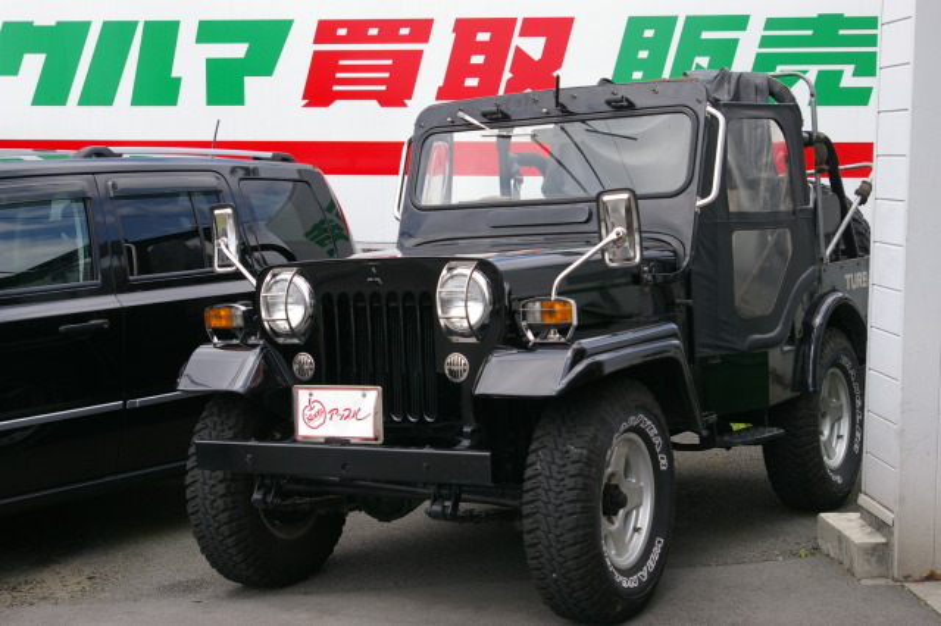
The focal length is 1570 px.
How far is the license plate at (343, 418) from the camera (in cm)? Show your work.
Opposite edges: (293, 413), (383, 414)
Real size ≈ 27.3 cm
Size in the image = √((383 − 293)² + (414 − 413)²) = 90 px
Depth = focal length × real size ÷ size in the image = 1570 × 27.3 ÷ 90 = 476.2 cm
